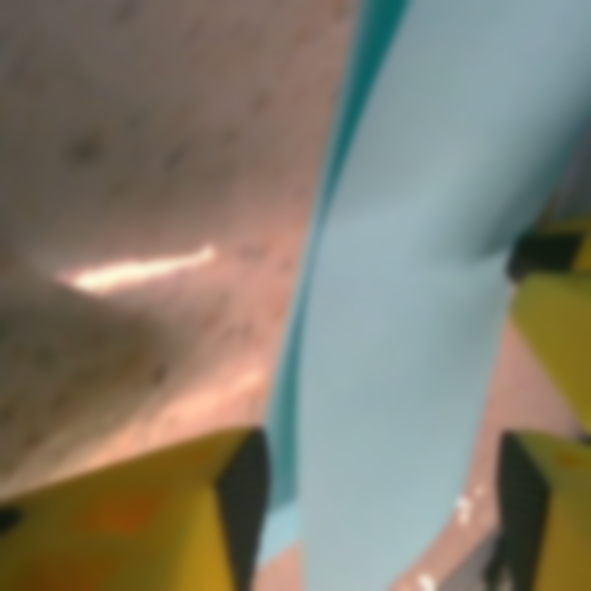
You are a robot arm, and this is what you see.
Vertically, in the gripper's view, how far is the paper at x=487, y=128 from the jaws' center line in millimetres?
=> 39 up
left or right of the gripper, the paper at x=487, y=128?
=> right
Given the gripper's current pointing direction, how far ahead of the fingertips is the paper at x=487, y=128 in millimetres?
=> 66
